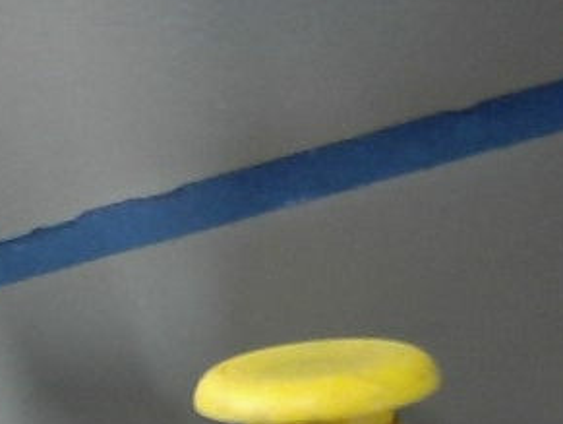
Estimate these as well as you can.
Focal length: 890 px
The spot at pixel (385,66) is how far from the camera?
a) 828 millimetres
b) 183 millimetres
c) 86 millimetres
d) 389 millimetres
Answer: b
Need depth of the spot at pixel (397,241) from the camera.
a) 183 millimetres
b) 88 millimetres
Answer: a
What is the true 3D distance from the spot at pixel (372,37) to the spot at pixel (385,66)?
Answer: 6 millimetres
